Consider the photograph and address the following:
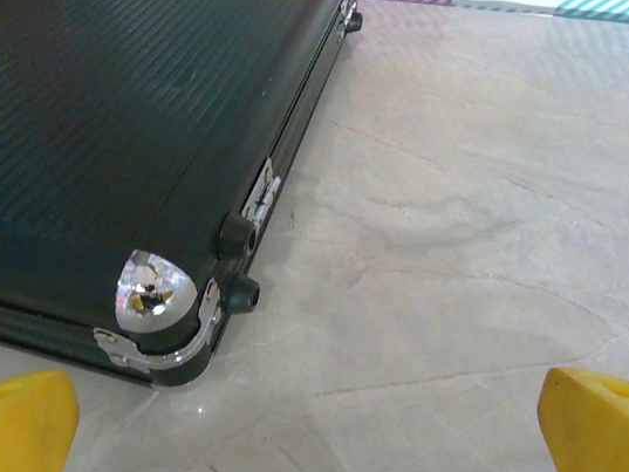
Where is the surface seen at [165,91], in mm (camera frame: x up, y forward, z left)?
(52, 163, 54)

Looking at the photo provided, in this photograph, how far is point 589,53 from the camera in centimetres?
32.6

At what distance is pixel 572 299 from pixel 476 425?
0.072 meters

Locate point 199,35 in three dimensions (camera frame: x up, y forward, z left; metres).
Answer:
(0.085, 0.190, 0.049)

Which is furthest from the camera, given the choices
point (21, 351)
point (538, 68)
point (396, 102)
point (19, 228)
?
point (538, 68)

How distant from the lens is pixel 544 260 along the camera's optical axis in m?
0.201

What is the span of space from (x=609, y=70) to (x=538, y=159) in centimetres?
12.5

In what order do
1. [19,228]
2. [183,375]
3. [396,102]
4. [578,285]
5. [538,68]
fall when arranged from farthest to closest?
[538,68] → [396,102] → [578,285] → [183,375] → [19,228]

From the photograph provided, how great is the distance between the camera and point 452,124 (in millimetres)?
265

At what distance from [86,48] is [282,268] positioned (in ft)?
0.395

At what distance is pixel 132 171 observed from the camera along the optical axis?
0.444ft

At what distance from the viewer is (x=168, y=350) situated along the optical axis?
4.98 inches

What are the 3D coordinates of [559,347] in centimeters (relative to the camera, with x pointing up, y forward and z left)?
(-4.2, 17.4, -9.1)

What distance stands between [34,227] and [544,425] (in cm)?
13.0

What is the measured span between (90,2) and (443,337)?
0.706 ft

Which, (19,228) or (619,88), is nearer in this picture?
(19,228)

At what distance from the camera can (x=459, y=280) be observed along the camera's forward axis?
19.3cm

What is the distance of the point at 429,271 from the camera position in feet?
0.641

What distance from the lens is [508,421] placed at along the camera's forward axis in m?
0.156

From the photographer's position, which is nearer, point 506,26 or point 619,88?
point 619,88

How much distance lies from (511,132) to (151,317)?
226 millimetres

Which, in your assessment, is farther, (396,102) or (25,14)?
(396,102)

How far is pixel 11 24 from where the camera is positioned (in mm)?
193
